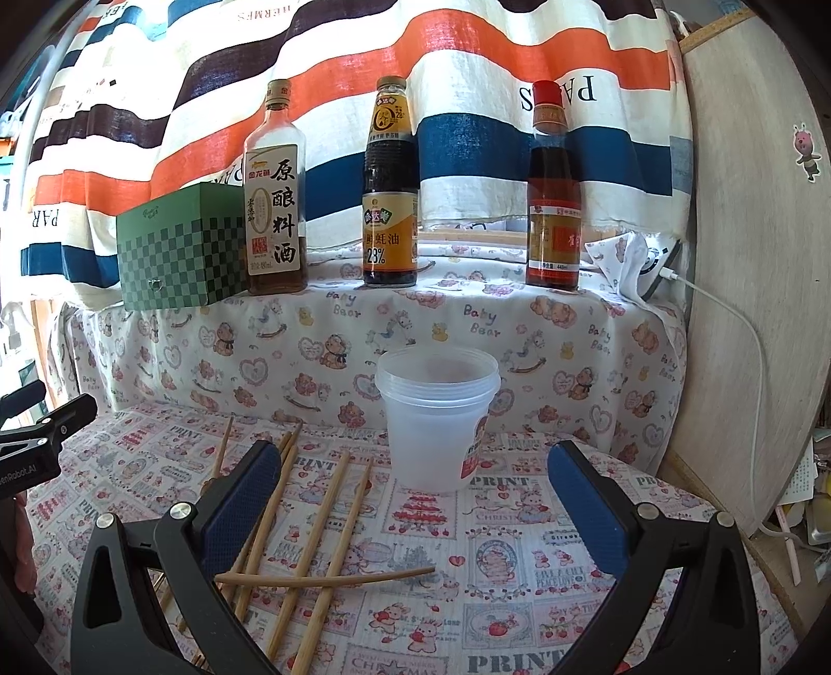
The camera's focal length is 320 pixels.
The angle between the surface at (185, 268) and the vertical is 4°.
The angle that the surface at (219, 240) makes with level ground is 90°.
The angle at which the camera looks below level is 16°.
